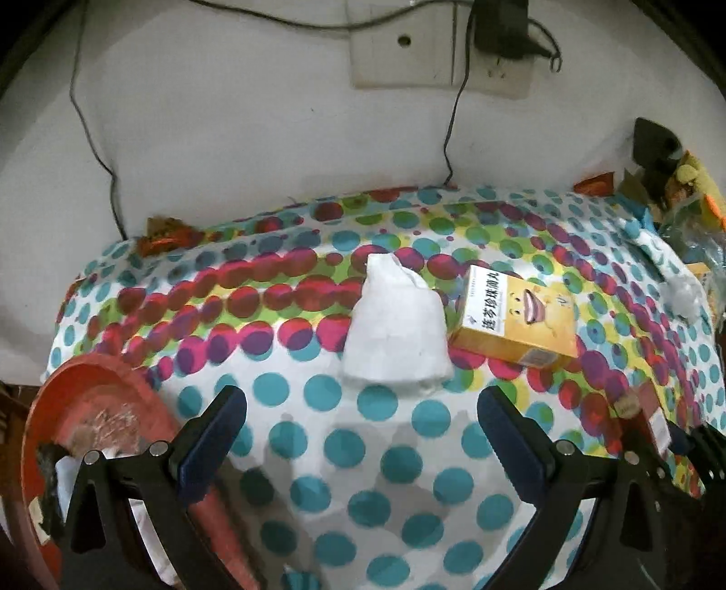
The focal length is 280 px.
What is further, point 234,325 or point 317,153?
point 317,153

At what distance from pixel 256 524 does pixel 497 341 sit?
18.8 centimetres

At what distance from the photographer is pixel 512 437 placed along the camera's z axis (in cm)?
7.5

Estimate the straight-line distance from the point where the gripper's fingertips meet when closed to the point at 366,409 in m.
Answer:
0.043

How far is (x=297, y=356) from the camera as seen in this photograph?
184 millimetres

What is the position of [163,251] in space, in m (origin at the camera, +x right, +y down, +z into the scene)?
(-0.221, -0.063, 0.250)

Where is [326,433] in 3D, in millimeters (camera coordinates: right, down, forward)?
(-21, 76, 157)

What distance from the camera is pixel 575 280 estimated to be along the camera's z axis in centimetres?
20.5

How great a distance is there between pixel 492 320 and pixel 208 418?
156 millimetres

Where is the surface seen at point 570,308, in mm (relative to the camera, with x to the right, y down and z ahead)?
(147, 0, 158)

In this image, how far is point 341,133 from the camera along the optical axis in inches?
8.47

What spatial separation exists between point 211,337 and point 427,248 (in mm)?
191

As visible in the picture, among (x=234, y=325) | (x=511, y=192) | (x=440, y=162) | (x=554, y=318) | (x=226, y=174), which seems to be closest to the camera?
(x=554, y=318)

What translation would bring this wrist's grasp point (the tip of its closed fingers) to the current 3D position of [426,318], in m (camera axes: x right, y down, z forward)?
(0.034, -0.029, 0.014)

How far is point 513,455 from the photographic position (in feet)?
0.237

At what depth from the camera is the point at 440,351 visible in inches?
5.55

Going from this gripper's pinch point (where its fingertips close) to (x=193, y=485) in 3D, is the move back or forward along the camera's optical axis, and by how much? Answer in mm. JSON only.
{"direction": "back", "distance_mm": 72}

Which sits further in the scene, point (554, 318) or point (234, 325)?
point (234, 325)

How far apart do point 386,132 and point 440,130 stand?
0.053 meters

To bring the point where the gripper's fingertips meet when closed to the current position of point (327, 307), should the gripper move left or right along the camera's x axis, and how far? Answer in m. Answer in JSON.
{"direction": "left", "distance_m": 0.025}

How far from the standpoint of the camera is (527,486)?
60 millimetres

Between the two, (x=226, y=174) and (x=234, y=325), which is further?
(x=226, y=174)

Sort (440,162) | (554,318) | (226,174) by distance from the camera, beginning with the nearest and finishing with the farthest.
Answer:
(554,318)
(226,174)
(440,162)

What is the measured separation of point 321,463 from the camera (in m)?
0.147

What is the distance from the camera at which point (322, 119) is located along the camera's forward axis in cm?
20.1

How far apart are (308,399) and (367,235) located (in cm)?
14.7

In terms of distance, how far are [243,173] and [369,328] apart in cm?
20.1
